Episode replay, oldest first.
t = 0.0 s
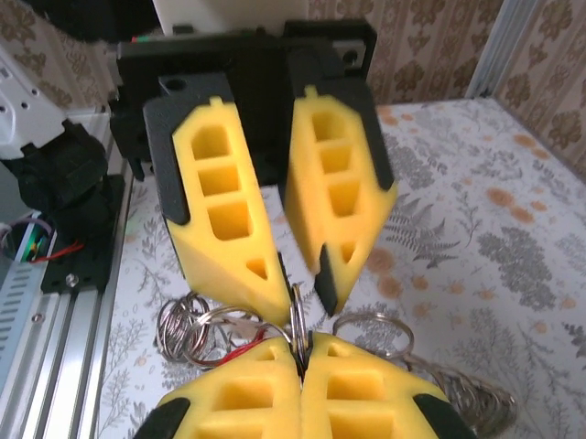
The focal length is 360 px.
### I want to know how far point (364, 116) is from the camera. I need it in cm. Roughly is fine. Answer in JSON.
{"result_cm": 11}

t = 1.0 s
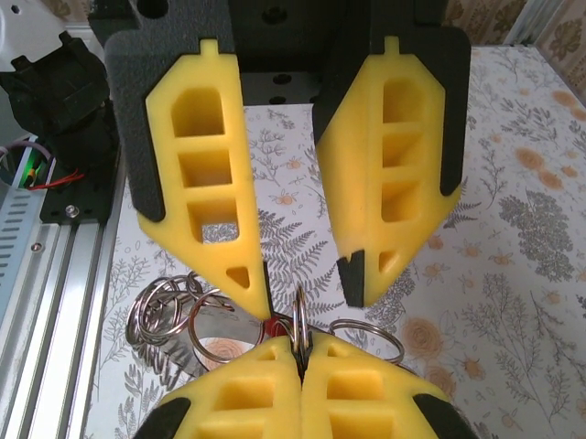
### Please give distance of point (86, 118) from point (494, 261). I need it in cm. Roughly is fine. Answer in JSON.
{"result_cm": 48}

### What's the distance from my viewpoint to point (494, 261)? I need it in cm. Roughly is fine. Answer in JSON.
{"result_cm": 41}

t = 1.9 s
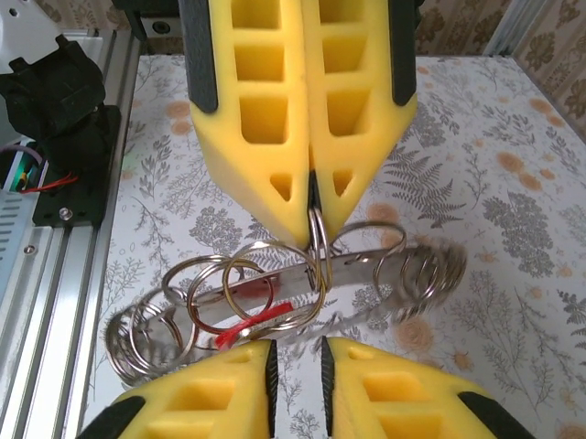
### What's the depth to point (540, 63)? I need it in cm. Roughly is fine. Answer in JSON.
{"result_cm": 69}

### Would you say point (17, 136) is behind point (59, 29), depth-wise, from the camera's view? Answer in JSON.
{"result": true}

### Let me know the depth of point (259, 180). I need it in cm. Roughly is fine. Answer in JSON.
{"result_cm": 8}

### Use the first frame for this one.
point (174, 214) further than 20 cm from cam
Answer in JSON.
{"result": false}

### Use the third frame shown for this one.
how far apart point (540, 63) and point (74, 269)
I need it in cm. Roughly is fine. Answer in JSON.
{"result_cm": 86}

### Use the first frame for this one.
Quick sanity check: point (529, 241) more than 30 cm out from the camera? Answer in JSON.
{"result": true}

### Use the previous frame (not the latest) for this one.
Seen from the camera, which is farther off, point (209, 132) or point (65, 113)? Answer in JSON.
{"result": "point (65, 113)"}

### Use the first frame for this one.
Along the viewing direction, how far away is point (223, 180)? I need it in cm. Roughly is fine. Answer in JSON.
{"result_cm": 10}

